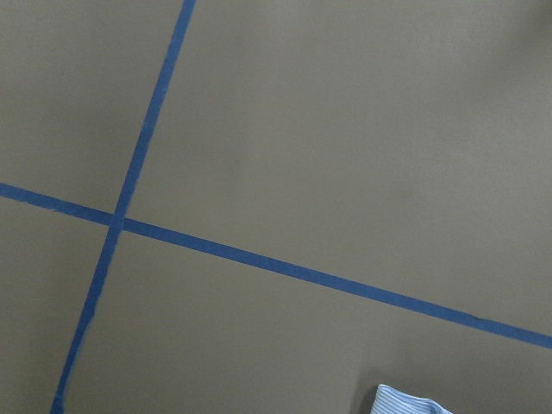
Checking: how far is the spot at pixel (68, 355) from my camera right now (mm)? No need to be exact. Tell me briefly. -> Close to 305 mm.
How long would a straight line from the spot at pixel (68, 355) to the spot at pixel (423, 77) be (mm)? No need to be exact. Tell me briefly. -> Around 370 mm, point to point.
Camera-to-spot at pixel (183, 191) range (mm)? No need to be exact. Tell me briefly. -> It's roughly 325 mm from the lens.
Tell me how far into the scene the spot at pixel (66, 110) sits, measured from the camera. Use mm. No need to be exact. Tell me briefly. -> Roughly 324 mm.
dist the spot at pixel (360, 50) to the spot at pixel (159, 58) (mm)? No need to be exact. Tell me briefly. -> It comes to 173 mm.
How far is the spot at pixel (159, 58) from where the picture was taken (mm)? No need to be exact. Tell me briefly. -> Roughly 336 mm.
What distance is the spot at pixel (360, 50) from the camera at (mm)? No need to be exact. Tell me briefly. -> The spot at pixel (360, 50) sits about 351 mm away.
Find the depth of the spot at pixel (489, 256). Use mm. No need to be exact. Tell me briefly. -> 340 mm or so.
